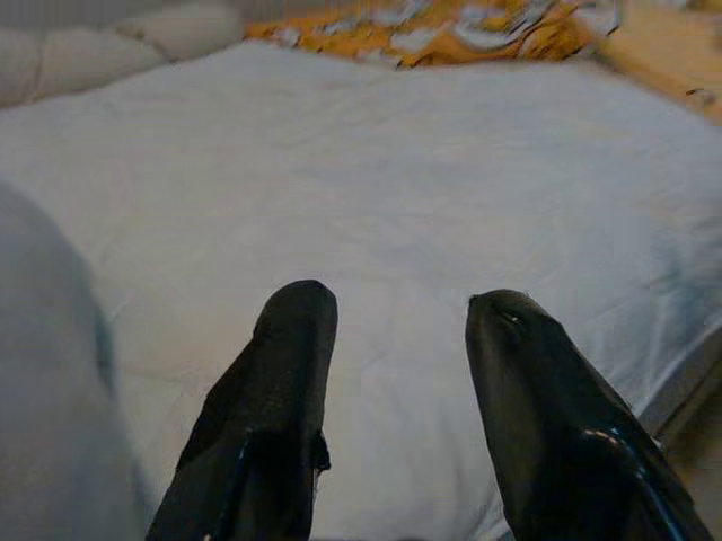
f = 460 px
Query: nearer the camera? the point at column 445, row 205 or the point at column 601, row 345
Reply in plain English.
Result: The point at column 601, row 345, it seems.
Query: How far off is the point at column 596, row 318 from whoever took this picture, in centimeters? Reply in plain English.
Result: It's about 41.9 cm away.
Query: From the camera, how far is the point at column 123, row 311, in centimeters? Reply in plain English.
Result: That's 42.6 cm.
